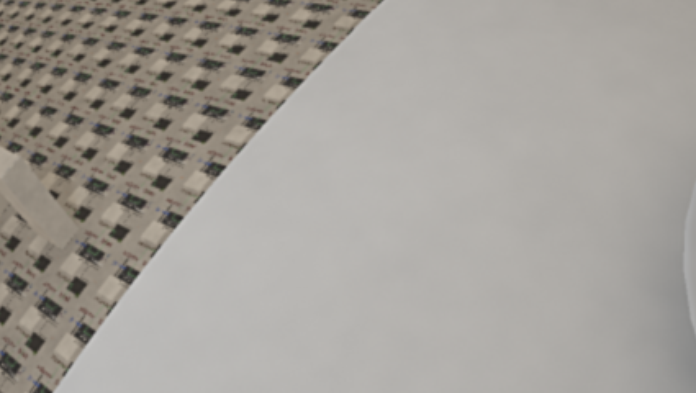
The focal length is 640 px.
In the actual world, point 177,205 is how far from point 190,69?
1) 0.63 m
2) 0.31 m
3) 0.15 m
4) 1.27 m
1) 0.63 m
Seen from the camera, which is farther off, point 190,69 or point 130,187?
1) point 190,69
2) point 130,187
1) point 190,69
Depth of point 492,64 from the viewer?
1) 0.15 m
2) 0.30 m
2) 0.30 m
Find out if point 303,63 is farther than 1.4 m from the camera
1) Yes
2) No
1) Yes
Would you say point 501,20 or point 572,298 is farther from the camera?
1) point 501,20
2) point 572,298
1) point 501,20
